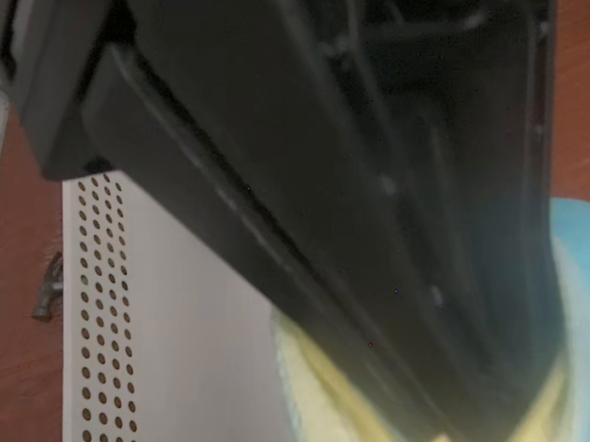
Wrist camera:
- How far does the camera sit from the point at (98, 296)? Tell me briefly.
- Around 0.47 metres.
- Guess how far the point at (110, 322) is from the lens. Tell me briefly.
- The point at (110, 322) sits about 0.48 metres away.
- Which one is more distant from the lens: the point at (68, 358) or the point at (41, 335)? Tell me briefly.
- The point at (41, 335) is further away.
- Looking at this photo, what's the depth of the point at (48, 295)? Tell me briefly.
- Somewhere near 0.63 metres.
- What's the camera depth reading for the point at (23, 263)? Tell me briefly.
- I'd say 0.69 metres.
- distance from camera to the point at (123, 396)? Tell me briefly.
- Its depth is about 0.46 metres.
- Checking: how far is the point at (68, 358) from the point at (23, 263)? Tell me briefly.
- Just about 0.30 metres.
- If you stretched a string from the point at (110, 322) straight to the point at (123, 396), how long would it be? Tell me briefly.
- They're about 0.06 metres apart.
